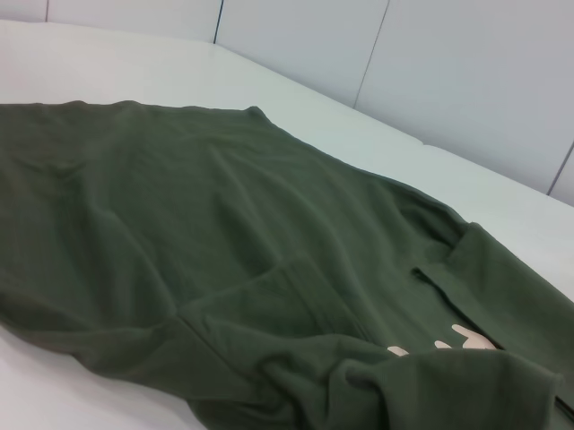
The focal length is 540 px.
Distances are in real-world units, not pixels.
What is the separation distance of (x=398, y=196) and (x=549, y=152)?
1.301 feet

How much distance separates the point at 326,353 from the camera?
10.77 inches

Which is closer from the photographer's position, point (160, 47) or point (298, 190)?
point (298, 190)

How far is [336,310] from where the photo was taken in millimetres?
319

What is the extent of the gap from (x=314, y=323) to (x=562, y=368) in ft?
0.689

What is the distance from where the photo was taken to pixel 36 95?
0.626 m

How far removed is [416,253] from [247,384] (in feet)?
0.943

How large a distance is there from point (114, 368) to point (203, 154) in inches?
13.69

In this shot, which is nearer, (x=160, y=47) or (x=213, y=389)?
(x=213, y=389)

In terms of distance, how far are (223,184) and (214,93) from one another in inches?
14.80

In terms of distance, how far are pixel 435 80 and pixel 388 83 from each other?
9.1cm

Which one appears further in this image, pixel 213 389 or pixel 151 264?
pixel 151 264

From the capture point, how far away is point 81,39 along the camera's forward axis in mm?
915

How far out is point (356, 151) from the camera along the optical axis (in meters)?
0.782

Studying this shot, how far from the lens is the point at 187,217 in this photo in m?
0.450

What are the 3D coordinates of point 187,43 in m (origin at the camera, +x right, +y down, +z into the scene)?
(-0.196, -0.369, 1.155)

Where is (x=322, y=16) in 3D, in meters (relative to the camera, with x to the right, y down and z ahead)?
(0.082, -0.401, 1.087)

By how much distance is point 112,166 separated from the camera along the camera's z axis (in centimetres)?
48.3

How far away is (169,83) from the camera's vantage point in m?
0.833

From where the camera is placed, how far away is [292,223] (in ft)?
1.617

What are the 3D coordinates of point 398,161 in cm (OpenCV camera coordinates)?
(17.1, -8.3, 79.7)

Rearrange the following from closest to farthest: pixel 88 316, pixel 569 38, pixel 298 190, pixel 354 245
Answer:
pixel 88 316 → pixel 354 245 → pixel 298 190 → pixel 569 38

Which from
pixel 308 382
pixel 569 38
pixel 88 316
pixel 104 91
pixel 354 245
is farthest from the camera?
pixel 569 38
